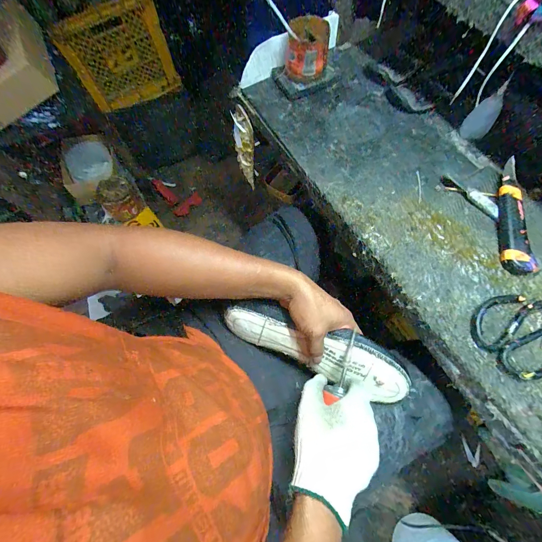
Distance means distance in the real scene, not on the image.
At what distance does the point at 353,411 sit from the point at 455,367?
0.523ft

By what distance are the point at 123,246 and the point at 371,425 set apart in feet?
1.18

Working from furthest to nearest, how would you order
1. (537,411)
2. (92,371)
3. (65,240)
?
(537,411), (65,240), (92,371)

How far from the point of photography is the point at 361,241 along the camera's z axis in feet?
1.46

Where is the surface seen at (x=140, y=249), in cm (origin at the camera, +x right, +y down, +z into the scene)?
(-15.4, -2.5, 33.8)

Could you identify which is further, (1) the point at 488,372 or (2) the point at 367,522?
(2) the point at 367,522

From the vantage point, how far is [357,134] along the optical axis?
52.4 centimetres

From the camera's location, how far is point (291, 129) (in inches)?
21.59

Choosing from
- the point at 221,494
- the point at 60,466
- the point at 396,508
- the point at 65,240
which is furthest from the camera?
the point at 396,508

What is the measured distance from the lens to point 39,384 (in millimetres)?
173

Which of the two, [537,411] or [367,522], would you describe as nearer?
[537,411]

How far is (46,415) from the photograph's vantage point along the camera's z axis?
0.17 metres

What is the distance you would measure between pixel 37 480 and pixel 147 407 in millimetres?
92

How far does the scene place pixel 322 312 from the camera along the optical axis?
1.220 ft

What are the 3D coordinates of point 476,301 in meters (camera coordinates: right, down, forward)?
(0.279, 0.042, 0.389)

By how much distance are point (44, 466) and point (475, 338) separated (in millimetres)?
441

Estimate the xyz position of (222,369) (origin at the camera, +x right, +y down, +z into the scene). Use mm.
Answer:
(-63, 129, 374)

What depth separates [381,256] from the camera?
428 mm

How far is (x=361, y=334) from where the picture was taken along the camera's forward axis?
38.9cm

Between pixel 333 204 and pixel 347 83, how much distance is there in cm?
28.7

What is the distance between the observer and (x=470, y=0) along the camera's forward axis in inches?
15.95

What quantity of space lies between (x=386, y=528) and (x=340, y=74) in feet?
3.61
